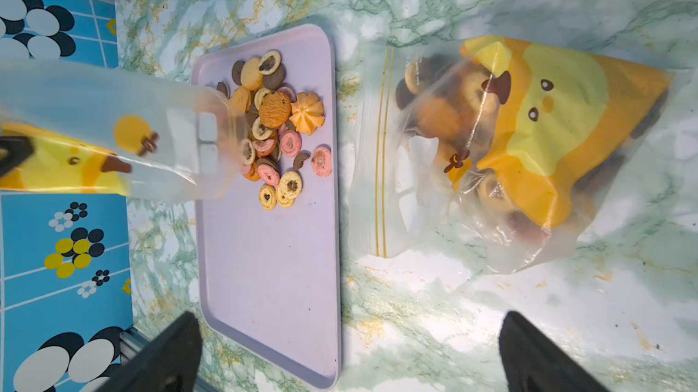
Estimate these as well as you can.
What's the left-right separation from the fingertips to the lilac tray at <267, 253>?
left: 9.7 centimetres
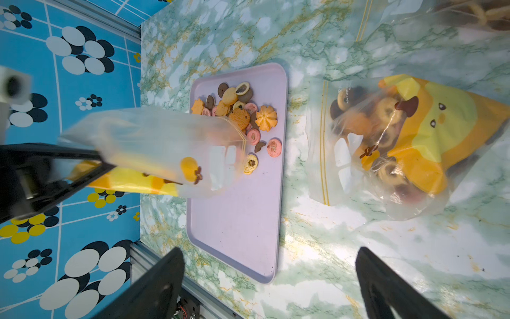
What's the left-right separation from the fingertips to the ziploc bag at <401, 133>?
right: 14.2 centimetres
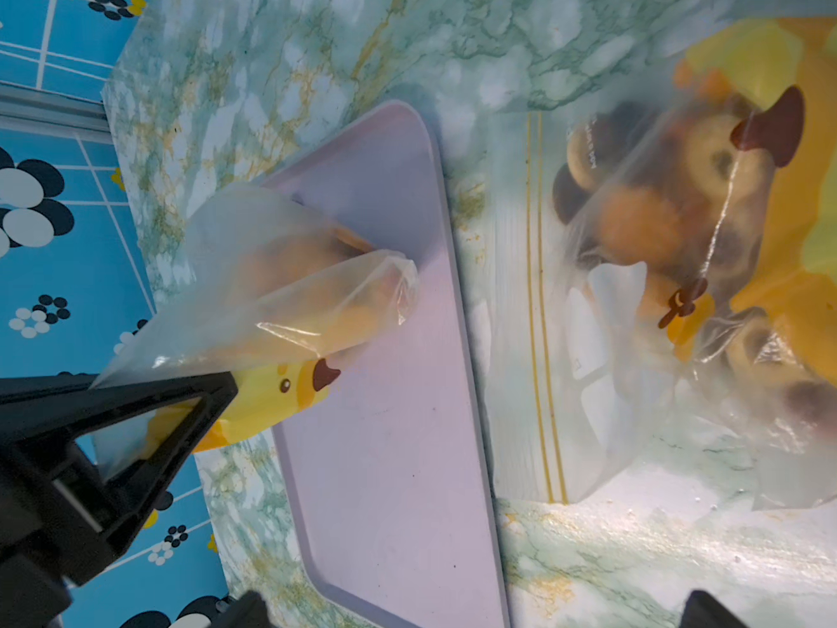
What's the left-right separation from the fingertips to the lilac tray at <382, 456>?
left: 6.7 centimetres
